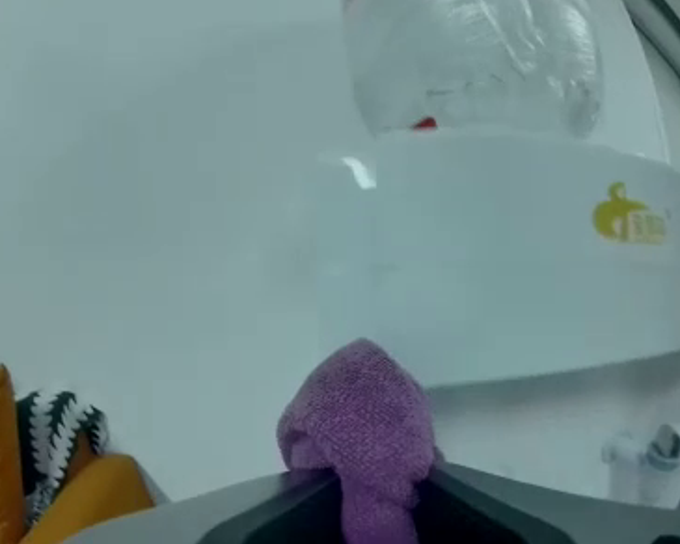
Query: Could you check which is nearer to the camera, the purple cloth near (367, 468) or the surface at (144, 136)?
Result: The purple cloth near (367, 468)
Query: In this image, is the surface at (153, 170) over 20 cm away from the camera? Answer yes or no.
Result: Yes
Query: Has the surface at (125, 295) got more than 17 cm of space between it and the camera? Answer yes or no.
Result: Yes
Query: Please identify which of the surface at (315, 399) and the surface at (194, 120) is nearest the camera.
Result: The surface at (315, 399)
